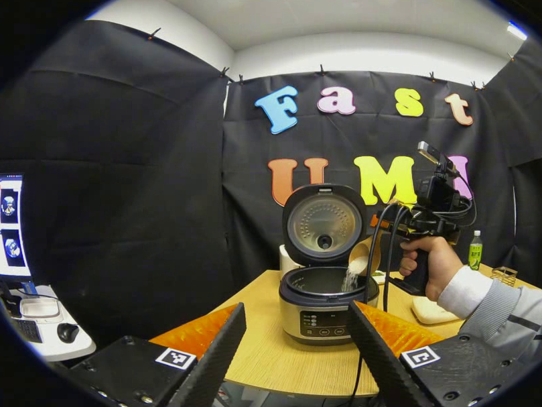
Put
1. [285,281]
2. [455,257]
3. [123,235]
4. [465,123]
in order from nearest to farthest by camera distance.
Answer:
[455,257]
[285,281]
[123,235]
[465,123]

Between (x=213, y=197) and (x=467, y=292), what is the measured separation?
1190 millimetres

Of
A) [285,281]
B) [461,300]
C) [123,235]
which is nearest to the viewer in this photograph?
[461,300]

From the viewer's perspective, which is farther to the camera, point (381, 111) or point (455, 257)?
point (381, 111)

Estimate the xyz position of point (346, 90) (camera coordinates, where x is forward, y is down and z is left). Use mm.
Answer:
(1201, -885, -474)

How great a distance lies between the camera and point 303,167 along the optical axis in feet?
4.026

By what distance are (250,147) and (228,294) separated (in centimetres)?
102.6

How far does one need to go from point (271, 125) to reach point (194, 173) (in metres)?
0.598

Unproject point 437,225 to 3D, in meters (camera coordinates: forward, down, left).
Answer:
(0.240, 0.034, -0.238)

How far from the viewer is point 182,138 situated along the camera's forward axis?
1030 mm

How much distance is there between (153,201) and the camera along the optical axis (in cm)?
88.4

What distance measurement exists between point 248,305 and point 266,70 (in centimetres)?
173.5

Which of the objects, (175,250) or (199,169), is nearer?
(175,250)

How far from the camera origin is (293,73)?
1307 mm

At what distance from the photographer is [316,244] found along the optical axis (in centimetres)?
57.9

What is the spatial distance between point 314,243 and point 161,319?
858mm

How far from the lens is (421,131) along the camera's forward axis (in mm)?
1046

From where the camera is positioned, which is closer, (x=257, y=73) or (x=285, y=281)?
(x=285, y=281)

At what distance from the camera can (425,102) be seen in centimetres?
103.8

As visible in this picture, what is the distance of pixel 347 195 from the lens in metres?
0.523

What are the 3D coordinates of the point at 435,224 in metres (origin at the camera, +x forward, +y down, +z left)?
(0.241, 0.032, -0.235)

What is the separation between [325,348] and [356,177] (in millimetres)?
1018

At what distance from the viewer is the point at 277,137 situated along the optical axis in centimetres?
128.5
